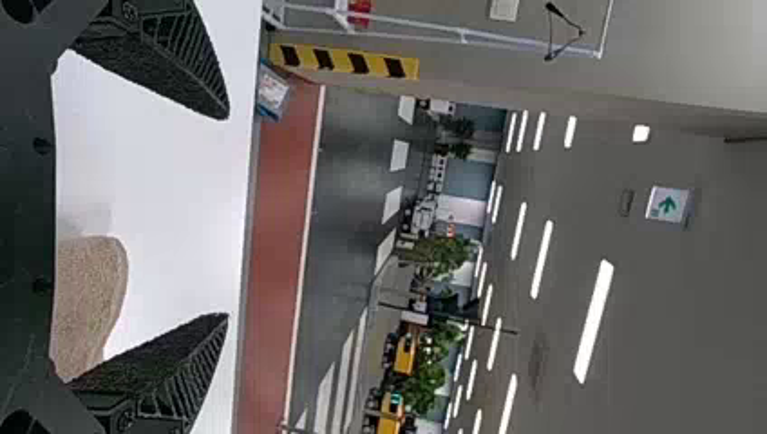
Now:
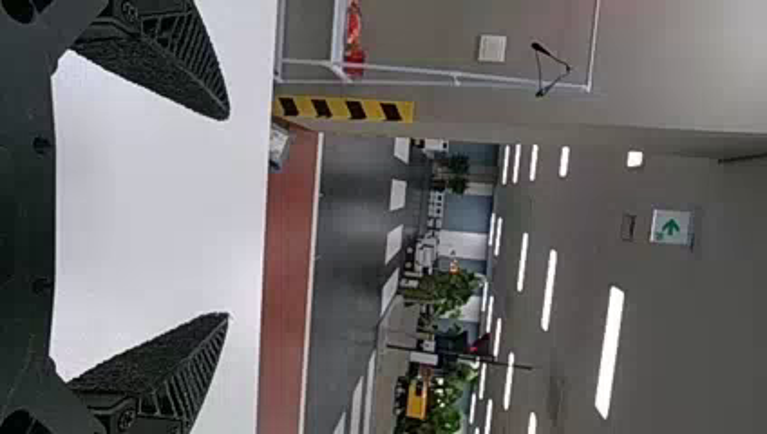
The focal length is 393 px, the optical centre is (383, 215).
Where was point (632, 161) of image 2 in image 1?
[637, 136]
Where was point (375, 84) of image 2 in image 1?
[379, 36]
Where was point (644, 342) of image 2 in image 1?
[628, 315]
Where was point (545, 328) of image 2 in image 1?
[534, 296]
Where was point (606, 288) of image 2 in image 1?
[598, 261]
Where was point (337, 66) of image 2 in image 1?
[341, 14]
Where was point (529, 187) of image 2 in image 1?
[532, 156]
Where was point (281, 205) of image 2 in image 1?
[278, 158]
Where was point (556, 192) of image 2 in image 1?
[558, 163]
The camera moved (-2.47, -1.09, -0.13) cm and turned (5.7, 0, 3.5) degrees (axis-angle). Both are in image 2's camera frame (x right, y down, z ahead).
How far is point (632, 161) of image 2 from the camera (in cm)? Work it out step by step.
In image 1: (637, 136)
Lens distortion: small
Without the rotation = (637, 136) rotated by (-5.7, 0, -3.5) degrees = (629, 161)
Shift in x = 629 − 632 = -3 px, too small to triangulate
Depth by eye ≈ 368.2 cm
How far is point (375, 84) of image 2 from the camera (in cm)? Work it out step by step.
In image 1: (379, 36)
Lens distortion: small
Without the rotation = (379, 36) rotated by (-5.7, 0, -3.5) degrees = (370, 82)
Shift in x = 370 − 375 = -5 px, too small to triangulate
Depth by eye ≈ 200.8 cm
